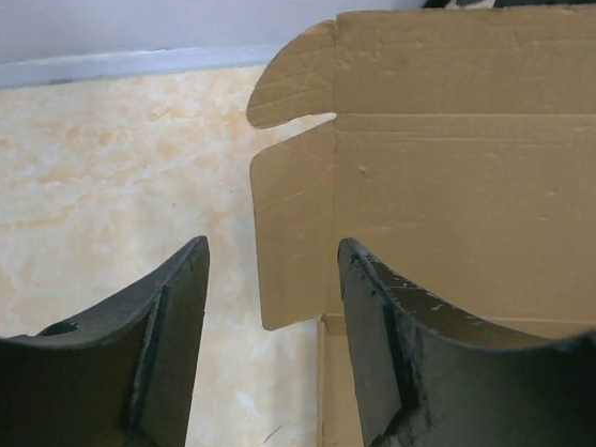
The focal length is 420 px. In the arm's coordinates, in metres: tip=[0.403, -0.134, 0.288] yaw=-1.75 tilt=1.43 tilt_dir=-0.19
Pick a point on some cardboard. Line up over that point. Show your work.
Cardboard: at (461, 157)
Going straight down, the gripper lands at: (259, 372)
Offset right in the picture ≈ 0.110 m
Offset up in the picture ≈ 0.084 m
Picture right, in the arm's axes = (cos(yaw), sin(yaw)) = (cos(-1.75), sin(-1.75)) = (-0.178, -0.984)
Picture up, in the arm's axes = (-sin(yaw), cos(yaw)) = (0.984, -0.178)
Move = offset right × picture right + offset up × picture up = 0.110 × (-0.178, -0.984) + 0.084 × (0.984, -0.178) = (0.063, -0.123) m
New position = tip + move = (0.403, -0.134) + (0.063, -0.123) = (0.466, -0.257) m
Length of the move = √(0.063² + (-0.123)²) = 0.138 m
Lined up already (within 0.02 m)? 0.138 ≥ 0.02, so no
